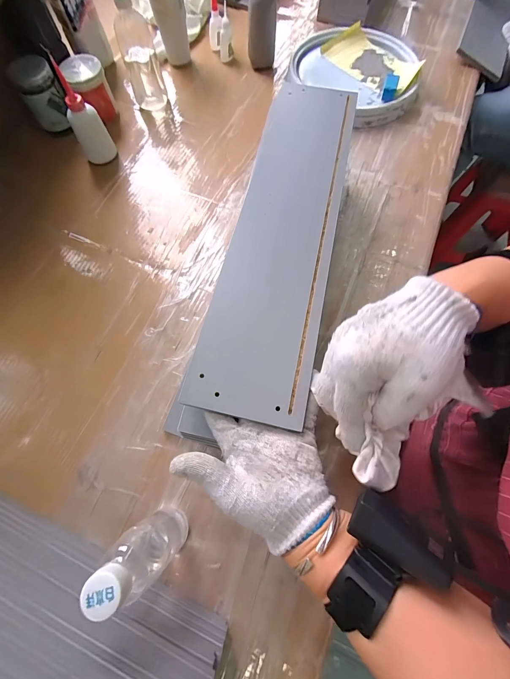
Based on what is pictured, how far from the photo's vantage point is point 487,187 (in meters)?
1.178

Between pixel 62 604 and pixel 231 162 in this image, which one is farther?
pixel 231 162

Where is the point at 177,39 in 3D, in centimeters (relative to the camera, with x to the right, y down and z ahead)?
(-19.0, -73.1, 72.9)

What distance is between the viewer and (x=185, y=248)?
57.3cm

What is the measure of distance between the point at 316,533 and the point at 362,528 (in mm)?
41

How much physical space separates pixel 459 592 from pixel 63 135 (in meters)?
0.985

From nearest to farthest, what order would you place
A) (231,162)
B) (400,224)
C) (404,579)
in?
(404,579), (400,224), (231,162)

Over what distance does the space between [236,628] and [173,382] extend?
0.324 metres

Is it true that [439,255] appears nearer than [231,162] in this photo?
No

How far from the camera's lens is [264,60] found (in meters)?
0.756

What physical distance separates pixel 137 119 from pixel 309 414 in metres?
0.808

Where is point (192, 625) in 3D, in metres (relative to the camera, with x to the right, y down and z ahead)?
(-0.069, 0.316, 0.330)

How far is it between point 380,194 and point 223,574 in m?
0.707

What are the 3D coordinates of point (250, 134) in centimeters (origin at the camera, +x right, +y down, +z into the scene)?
(-1.1, -47.7, 69.6)

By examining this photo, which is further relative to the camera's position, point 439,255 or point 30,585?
point 439,255

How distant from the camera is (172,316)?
1.686 ft

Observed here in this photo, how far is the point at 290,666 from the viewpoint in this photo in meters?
0.353

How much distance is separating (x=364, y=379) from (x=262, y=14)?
2.941ft

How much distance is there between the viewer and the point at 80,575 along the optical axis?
1.044 feet

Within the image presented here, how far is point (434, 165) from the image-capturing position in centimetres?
63.6

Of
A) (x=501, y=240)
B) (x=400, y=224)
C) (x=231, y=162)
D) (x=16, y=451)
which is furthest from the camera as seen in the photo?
(x=501, y=240)

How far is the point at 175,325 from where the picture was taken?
1.662ft

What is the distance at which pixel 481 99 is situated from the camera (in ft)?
2.632
